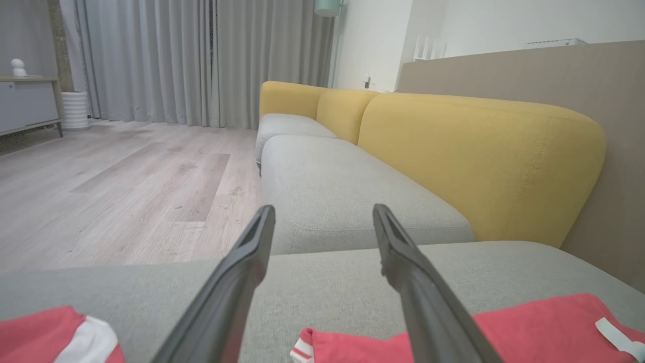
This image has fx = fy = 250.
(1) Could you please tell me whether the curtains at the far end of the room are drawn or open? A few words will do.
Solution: They are drawn closed.
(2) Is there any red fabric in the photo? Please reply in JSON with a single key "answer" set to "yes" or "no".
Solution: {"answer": "yes"}
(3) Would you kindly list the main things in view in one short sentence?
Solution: I can see a sofa, red and white fabric, curtains, a wood floor, a low cabinet, a ribbed white pot-like object and two gripper fingers.
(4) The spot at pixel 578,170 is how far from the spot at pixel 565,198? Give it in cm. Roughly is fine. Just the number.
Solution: 8
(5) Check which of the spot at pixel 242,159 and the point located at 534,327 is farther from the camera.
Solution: spot at pixel 242,159
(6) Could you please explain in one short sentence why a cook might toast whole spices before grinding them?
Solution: Toasting whole spices brings out their aroma and deepens their flavour.
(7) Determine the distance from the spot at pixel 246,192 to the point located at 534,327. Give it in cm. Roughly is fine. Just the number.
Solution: 142
